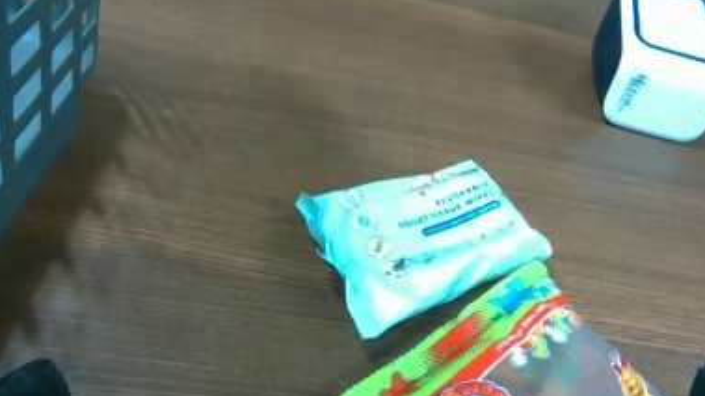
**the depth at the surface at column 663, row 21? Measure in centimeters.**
47 cm

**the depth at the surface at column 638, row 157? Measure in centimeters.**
45 cm

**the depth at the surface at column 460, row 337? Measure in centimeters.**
28 cm

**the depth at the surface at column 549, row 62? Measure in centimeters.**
54 cm

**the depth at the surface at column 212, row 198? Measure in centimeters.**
33 cm

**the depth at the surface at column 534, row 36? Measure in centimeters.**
57 cm

